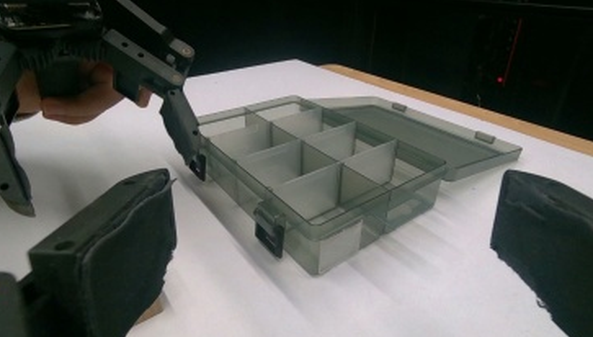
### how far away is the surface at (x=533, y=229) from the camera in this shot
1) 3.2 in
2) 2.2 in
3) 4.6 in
1)

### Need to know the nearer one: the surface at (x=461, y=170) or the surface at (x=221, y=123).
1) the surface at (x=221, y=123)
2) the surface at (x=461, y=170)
2)

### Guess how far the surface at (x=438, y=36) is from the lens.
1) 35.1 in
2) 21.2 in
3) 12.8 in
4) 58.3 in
4)

